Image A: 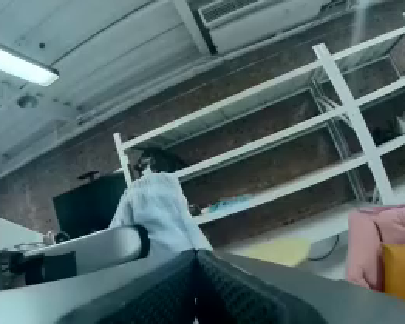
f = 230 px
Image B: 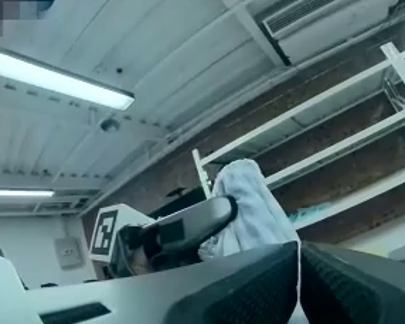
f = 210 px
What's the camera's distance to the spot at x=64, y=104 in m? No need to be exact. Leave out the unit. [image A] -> 2.8
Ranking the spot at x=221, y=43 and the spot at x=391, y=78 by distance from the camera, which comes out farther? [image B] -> spot at x=221, y=43
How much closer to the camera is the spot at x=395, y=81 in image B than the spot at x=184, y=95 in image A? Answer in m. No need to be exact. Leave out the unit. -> 1.2
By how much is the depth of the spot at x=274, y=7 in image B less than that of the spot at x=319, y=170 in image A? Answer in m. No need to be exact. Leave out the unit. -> 0.4
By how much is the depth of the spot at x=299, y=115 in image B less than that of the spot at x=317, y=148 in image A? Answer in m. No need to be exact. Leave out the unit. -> 0.6
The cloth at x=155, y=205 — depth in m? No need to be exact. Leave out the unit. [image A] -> 0.2
